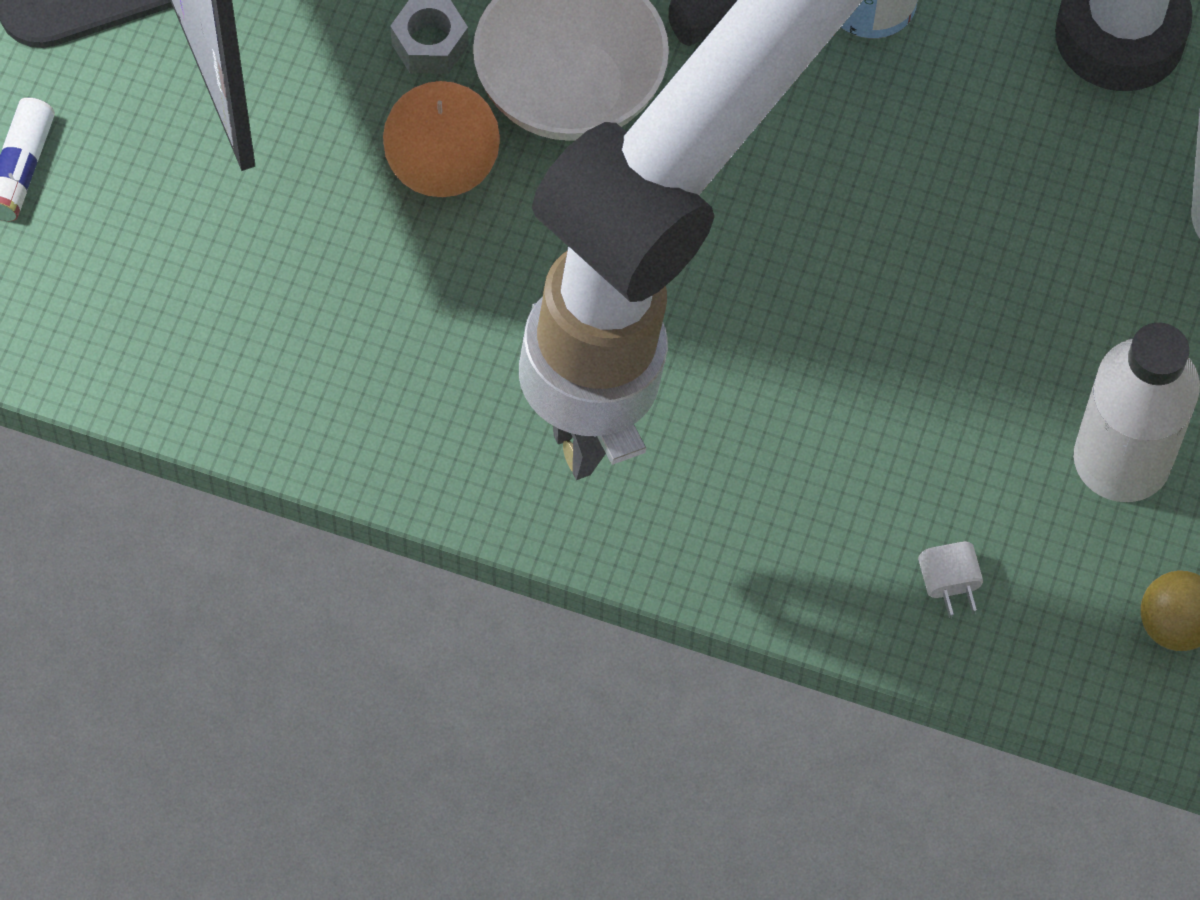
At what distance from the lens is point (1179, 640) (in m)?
1.903

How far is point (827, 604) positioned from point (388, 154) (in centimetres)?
35.3

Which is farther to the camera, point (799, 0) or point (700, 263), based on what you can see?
point (700, 263)

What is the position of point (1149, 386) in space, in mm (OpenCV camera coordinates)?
(285, -33, 1869)

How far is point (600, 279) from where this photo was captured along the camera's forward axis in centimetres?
167.9

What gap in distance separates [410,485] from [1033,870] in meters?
0.938

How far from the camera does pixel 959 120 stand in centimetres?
207.0

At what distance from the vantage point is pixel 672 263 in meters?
1.666

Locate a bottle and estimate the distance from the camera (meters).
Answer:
[1137, 414], 1.881 meters

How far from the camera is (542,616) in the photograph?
111.21 inches

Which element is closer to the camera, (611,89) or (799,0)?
(799,0)

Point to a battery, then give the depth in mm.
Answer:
(22, 153), 2027 mm

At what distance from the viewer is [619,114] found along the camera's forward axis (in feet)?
6.739

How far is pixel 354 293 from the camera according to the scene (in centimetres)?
201.5

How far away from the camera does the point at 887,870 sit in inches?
107.86

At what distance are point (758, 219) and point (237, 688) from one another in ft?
2.947

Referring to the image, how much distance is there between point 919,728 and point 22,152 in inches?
40.43

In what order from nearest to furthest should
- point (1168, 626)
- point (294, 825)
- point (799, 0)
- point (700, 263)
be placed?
point (799, 0) → point (1168, 626) → point (700, 263) → point (294, 825)

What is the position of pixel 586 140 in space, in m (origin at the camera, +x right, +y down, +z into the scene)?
(-0.006, -0.142, 1.649)
